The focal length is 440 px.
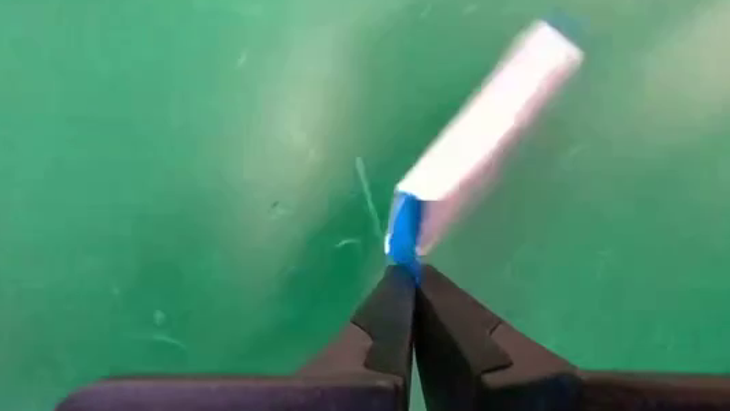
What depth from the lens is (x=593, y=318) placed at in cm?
15.6

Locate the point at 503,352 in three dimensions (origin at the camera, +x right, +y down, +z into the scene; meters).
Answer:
(0.020, 0.021, 0.063)

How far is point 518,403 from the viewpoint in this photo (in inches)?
1.83

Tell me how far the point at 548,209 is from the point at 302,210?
8.6 cm

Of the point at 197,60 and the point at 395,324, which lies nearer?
the point at 395,324

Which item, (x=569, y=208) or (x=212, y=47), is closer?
(x=212, y=47)

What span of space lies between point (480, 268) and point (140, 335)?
0.315 feet

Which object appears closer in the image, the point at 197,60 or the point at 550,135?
the point at 197,60

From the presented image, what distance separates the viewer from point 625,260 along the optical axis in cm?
16.3

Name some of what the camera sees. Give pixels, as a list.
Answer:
- narrow blue-and-white bar (483, 138)

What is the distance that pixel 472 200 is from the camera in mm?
139

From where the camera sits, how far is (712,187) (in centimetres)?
18.6

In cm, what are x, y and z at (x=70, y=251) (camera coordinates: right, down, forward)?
(-6.5, 1.0, 9.8)

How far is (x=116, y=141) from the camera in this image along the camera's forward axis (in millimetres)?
103

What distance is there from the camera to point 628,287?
16.3 centimetres

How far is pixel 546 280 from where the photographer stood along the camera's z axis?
0.487 feet

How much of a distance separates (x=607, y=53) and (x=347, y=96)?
4.28 inches

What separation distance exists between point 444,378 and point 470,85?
98 millimetres
